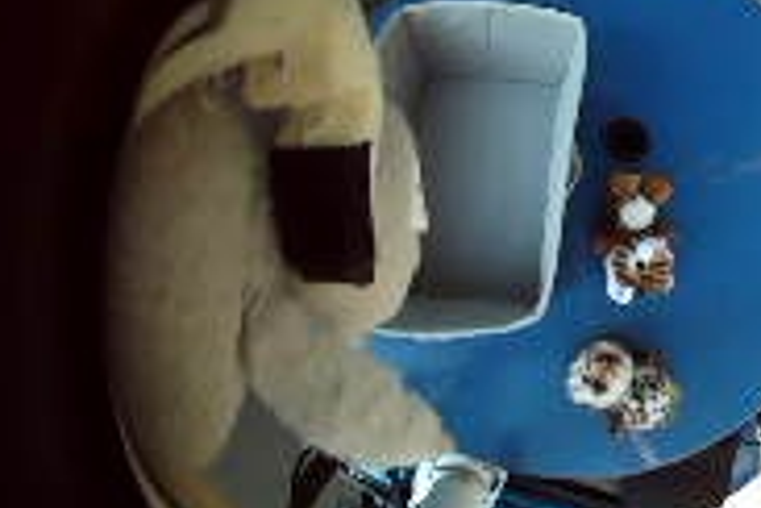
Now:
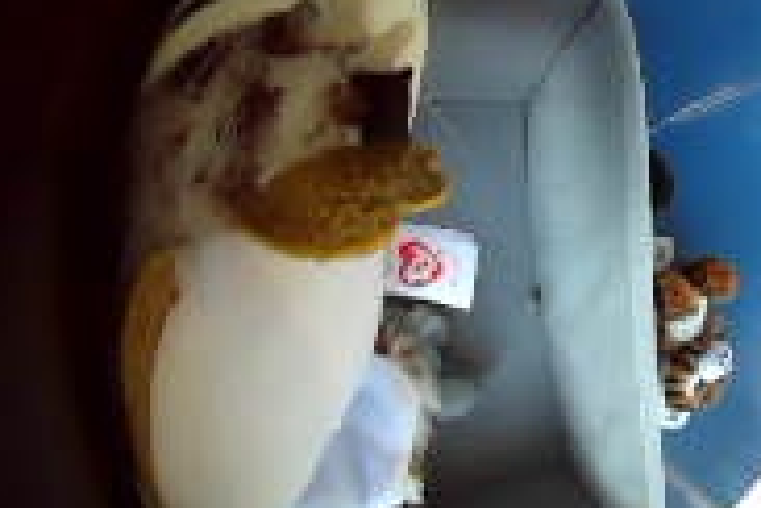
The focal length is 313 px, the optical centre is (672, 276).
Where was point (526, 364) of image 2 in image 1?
[533, 225]
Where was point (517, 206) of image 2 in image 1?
[550, 140]
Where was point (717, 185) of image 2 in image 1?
[691, 157]
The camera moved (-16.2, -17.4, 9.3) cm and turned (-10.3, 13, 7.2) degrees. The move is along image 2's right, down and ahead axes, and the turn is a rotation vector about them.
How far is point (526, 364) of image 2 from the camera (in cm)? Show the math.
Same point in image 1: (533, 225)
Lens distortion: too large to triangulate
Depth by eye ≈ 23.4 cm
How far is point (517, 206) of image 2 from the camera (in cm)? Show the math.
Same point in image 1: (550, 140)
Lens distortion: too large to triangulate
Depth by eye ≈ 22.1 cm
